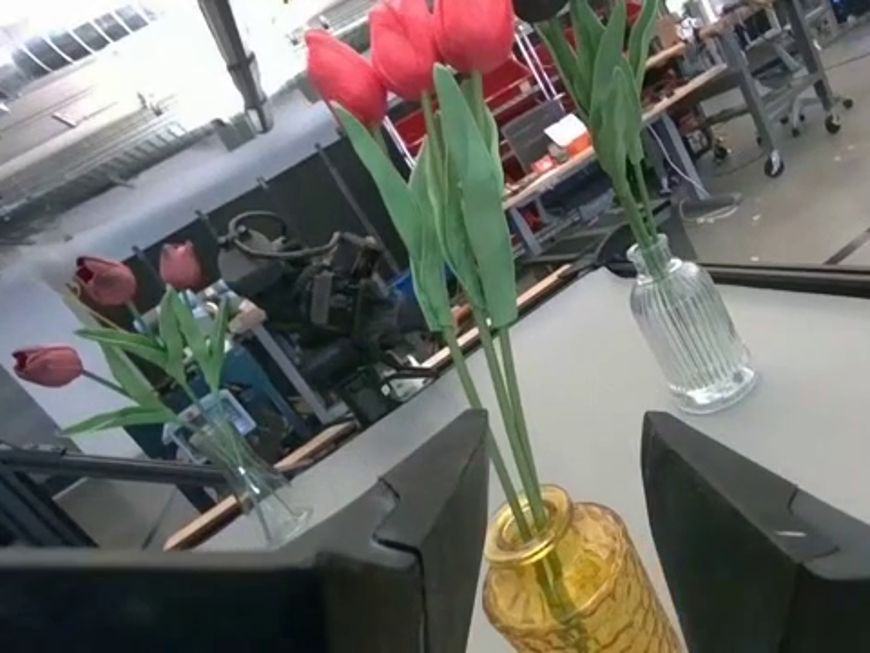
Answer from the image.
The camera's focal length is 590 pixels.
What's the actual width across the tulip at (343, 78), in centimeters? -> 2.3
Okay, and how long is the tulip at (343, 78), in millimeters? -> 41
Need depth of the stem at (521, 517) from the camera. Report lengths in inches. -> 10.0
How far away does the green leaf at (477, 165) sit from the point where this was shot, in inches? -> 9.1
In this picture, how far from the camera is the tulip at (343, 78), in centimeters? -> 25.6
